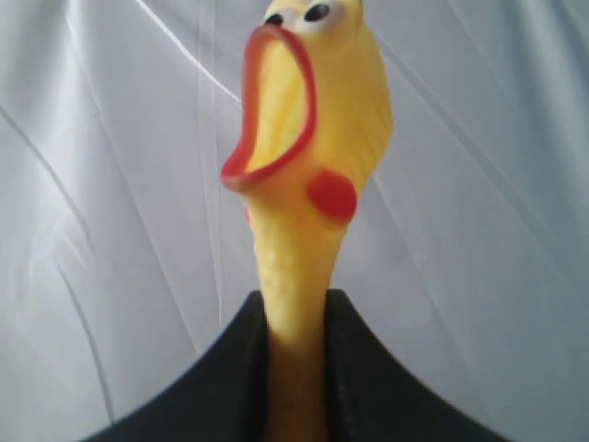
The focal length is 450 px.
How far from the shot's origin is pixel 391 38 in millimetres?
680

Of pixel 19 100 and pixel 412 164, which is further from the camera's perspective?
pixel 412 164

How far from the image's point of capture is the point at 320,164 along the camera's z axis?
101 mm

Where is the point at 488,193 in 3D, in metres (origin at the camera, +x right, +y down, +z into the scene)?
(0.275, -0.009, 0.644)

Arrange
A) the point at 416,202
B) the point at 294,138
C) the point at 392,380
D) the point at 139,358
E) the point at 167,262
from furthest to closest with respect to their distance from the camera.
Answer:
the point at 416,202 > the point at 167,262 > the point at 139,358 > the point at 294,138 > the point at 392,380

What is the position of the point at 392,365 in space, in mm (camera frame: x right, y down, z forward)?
(17, 29, 80)

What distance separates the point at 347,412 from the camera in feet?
0.233

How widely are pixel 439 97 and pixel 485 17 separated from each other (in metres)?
0.166

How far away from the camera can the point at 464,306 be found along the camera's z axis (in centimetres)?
57.6

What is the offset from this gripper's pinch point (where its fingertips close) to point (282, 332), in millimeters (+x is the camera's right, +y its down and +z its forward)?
(-4, -3, -20)

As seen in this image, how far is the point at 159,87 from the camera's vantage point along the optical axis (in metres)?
0.550

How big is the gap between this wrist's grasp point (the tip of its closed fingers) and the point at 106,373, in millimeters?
400

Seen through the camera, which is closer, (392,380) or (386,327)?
(392,380)

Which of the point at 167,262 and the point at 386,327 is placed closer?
the point at 167,262

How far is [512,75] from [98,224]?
0.630 meters

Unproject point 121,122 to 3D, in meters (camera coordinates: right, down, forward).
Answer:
(-0.199, -0.089, 0.526)

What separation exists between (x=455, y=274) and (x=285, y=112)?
54.2 cm

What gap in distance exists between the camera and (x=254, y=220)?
0.100 meters

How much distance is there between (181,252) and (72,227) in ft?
0.379

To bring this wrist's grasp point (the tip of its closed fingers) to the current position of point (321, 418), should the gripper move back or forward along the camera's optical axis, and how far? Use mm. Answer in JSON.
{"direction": "back", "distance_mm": 19}

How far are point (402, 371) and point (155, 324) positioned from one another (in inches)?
17.28

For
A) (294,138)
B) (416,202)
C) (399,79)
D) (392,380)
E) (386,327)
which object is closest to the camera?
(392,380)

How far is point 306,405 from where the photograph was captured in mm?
98

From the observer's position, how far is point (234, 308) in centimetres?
50.2

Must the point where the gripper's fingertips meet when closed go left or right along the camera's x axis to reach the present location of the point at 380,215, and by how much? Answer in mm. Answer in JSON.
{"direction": "right", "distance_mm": 112}

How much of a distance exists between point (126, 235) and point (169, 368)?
0.147 m

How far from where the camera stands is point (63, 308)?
457mm
